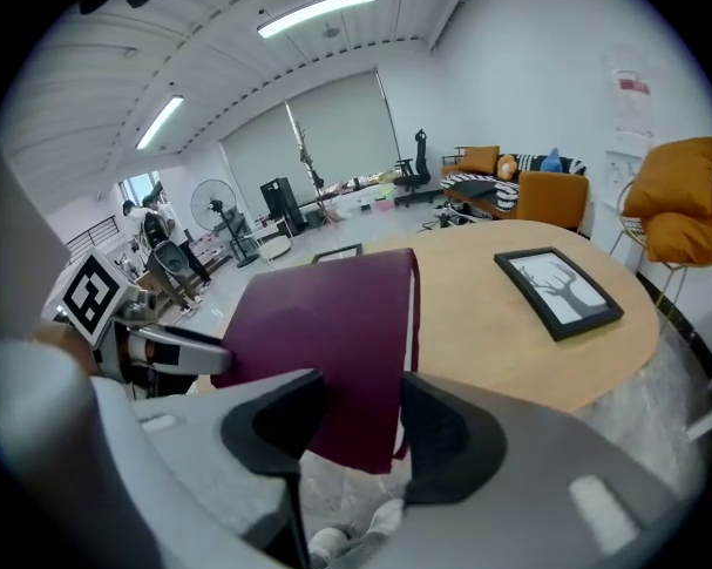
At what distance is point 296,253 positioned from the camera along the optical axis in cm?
226.3

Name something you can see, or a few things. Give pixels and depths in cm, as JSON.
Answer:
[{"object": "table", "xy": [489, 337], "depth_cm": 18.4}, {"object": "book", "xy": [330, 337], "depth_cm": 11.2}]

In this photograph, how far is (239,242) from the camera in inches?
113.78

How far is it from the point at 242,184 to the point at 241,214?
691 mm

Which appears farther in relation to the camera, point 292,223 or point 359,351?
point 292,223

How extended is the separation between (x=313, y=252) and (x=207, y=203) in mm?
1949

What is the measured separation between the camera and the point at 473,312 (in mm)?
222

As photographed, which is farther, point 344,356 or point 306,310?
point 306,310

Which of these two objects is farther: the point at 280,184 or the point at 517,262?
the point at 280,184

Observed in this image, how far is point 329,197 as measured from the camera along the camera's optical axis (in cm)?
337.3

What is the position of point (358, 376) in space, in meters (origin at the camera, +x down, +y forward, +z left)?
(0.053, 0.097, -0.001)

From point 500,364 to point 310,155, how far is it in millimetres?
3903

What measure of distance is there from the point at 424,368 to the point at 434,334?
0.05 metres

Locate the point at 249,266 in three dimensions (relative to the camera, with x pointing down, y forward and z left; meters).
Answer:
(-0.274, 2.496, 1.621)

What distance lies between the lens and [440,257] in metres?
0.36

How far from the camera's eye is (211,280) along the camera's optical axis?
268.5 cm

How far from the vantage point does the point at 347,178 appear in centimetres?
315.4

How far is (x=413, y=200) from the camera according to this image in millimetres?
2940
